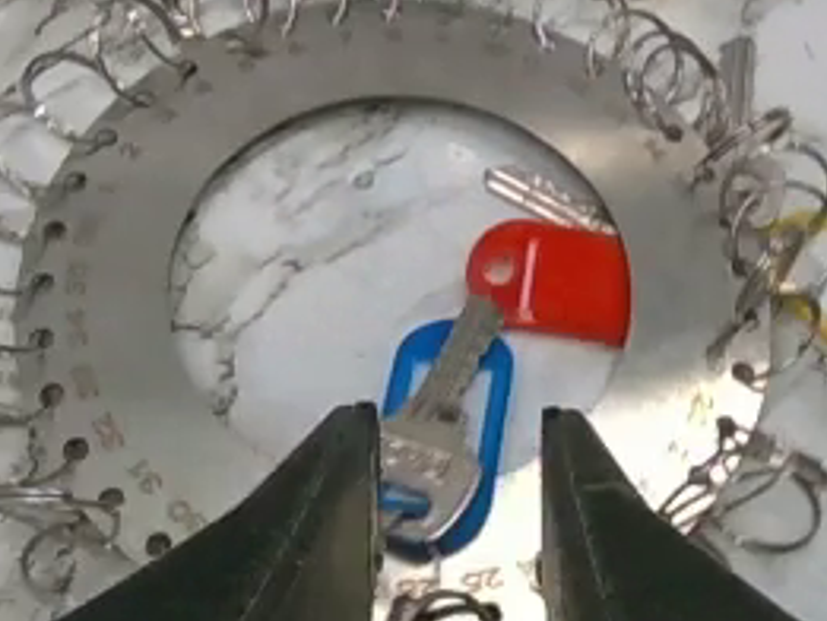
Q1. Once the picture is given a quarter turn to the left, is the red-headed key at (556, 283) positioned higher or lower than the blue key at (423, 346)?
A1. Higher

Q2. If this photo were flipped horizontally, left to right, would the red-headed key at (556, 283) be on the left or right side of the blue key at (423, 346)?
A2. Left

